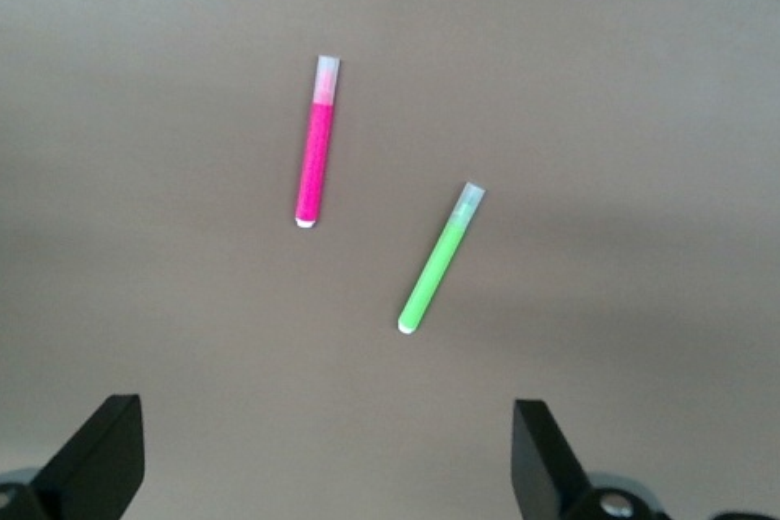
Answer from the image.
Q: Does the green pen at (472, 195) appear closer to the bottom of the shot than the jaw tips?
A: no
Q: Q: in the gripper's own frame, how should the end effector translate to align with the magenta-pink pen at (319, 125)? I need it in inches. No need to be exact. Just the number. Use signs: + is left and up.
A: (+1, +3)
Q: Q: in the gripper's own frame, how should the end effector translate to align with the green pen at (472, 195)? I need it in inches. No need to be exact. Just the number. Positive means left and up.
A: (-3, +1)
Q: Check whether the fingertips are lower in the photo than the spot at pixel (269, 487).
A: no
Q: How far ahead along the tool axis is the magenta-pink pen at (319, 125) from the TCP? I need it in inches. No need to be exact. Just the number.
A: 13
